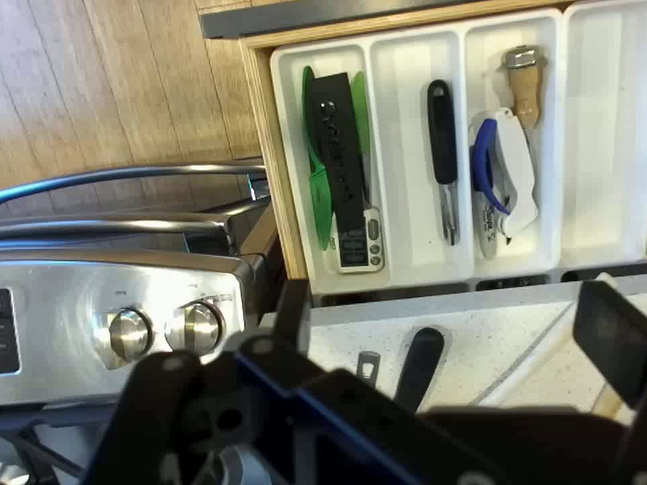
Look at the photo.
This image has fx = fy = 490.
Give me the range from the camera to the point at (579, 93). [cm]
Looks like 52.3cm.

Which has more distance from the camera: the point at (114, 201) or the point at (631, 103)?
The point at (114, 201), I'd say.

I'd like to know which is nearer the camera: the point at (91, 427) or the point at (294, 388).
the point at (294, 388)

